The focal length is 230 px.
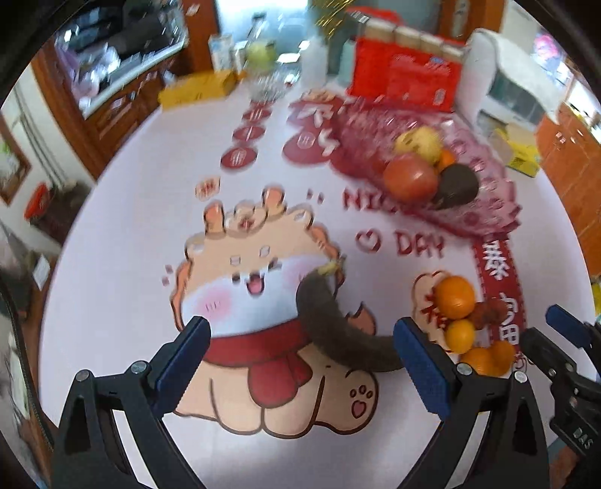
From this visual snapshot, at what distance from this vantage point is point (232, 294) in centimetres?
21.8

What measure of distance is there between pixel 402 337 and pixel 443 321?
148 mm

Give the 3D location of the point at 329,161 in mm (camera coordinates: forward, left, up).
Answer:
(306, -42, 132)

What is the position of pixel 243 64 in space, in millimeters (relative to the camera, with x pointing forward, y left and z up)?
(420, 140, 475)

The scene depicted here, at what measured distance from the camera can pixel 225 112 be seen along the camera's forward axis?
1.267 ft

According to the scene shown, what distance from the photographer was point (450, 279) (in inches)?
7.67

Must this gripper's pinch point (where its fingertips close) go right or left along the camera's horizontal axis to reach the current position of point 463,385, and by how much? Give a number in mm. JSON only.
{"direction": "right", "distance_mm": 57}

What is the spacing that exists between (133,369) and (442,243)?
0.306 m

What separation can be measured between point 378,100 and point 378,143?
0.073m

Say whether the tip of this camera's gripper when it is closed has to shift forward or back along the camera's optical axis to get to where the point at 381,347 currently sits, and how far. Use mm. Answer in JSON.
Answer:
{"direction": "forward", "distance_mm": 38}

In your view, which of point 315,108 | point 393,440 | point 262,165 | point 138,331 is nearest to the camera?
point 393,440

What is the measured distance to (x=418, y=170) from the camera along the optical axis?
0.722ft

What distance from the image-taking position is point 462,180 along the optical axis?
22.6cm

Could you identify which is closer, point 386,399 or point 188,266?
point 386,399

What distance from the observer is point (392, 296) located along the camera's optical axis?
21.7 centimetres

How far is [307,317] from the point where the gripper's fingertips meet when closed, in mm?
58

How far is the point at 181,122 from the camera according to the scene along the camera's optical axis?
0.379m

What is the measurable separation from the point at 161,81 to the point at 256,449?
2003 mm

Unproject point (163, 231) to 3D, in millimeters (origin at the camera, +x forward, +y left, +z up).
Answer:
(253, 169, 30)

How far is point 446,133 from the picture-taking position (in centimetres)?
28.9

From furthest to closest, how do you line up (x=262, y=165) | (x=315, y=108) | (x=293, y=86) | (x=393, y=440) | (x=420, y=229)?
(x=293, y=86)
(x=315, y=108)
(x=262, y=165)
(x=420, y=229)
(x=393, y=440)

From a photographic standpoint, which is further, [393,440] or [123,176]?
[123,176]

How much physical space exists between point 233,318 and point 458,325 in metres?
0.217

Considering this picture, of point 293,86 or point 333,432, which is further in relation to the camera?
point 293,86

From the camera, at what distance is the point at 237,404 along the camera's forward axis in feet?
0.557

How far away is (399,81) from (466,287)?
1.432 feet

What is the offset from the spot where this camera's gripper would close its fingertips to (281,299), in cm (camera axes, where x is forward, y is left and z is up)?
(8.6, 1.6, -0.8)
